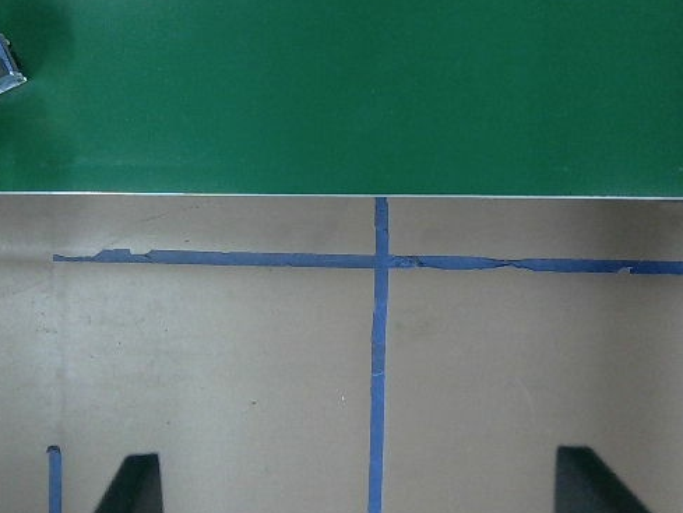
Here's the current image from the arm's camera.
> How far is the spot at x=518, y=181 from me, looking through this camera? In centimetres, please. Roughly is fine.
40
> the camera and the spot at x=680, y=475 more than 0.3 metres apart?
Yep.
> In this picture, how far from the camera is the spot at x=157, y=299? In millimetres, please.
485
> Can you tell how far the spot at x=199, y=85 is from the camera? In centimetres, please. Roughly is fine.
40
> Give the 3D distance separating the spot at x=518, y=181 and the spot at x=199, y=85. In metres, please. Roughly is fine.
0.21
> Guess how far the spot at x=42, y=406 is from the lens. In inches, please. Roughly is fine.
19
